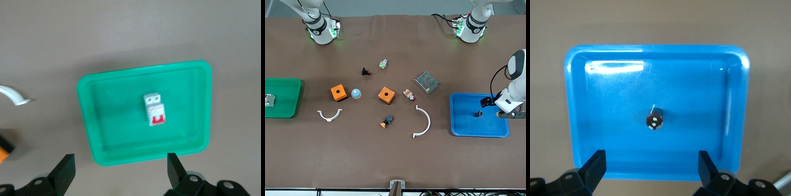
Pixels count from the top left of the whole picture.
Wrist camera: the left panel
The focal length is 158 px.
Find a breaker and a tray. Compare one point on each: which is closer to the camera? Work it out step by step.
Breaker: at (154, 110), depth: about 36.4 cm
Tray: at (88, 122), depth: about 40.9 cm
Depths: 36.4 < 40.9
Answer: breaker
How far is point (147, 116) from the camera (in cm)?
44.0
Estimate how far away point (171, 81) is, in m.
0.41
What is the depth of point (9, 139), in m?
0.43
